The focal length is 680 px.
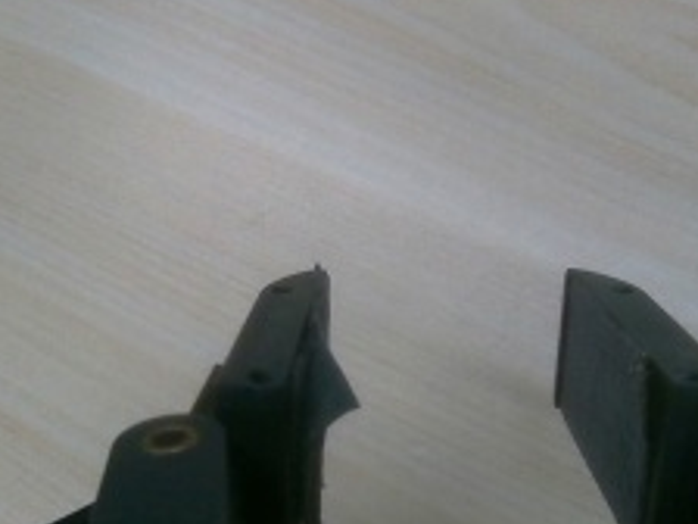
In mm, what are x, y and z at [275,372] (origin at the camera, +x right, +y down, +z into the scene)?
(-8, 12, 75)

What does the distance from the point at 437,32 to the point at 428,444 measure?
96 mm

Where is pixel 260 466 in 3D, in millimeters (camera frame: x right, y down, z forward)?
(-10, 22, 73)

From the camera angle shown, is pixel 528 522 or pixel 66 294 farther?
pixel 66 294

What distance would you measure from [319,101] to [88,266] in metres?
0.067

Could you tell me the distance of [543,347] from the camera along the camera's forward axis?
13.7cm

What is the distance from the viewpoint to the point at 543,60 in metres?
0.156

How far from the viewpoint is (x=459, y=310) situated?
0.143 meters

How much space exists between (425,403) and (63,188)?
0.103m

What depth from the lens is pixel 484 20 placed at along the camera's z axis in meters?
0.162

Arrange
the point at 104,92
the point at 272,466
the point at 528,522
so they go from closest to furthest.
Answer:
the point at 272,466 < the point at 528,522 < the point at 104,92

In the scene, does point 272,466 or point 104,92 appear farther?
point 104,92

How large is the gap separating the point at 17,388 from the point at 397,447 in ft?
0.289

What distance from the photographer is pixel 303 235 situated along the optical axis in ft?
0.507

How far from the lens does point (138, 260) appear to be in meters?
0.161

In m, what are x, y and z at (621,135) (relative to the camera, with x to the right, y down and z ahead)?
(0.060, -0.028, 0.147)

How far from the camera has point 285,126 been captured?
164mm

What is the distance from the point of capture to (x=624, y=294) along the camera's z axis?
0.301 feet

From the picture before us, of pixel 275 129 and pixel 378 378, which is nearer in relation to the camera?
pixel 378 378

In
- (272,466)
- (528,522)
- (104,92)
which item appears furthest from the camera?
(104,92)

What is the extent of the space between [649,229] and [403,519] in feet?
0.259

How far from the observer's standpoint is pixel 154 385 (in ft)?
0.496

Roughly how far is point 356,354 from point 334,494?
0.029m
